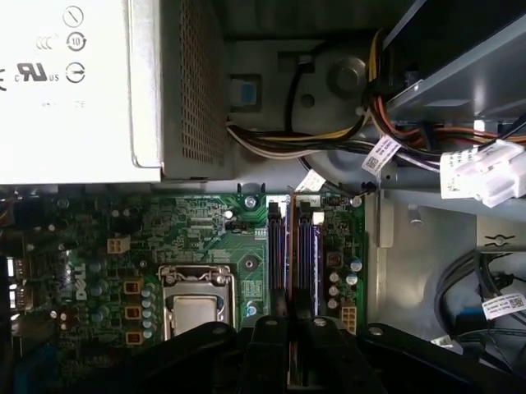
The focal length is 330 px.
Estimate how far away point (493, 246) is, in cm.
18.1
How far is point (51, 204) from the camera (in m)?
0.227
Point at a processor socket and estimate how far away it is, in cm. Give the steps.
Location: (198, 291)
Endpoints: (163, 302), (235, 296)
Size in pixels = √((235 - 163)² + (302 - 296)²) = 72 px
True size ≈ 5.1 cm
Depth = focal length · true size / size in pixels = 330 · 5.1 / 72 = 23.4 cm
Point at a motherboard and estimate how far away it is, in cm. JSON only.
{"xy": [125, 272], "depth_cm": 23.0}
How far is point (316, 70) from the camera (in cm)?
22.8
